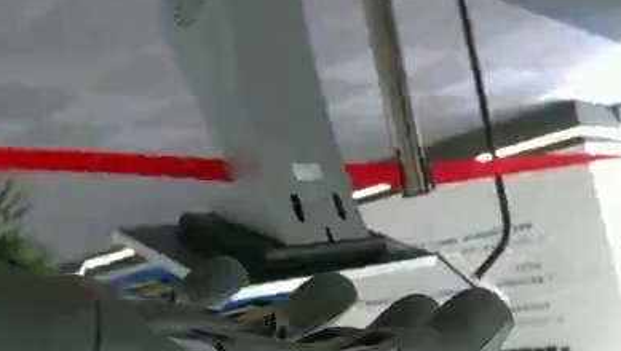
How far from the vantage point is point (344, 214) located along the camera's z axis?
1.201 m

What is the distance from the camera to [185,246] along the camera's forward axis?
1.131 meters

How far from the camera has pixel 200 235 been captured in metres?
1.158

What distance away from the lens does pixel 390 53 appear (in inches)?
60.05

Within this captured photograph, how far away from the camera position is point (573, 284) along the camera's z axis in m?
5.121

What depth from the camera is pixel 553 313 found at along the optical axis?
17.045ft
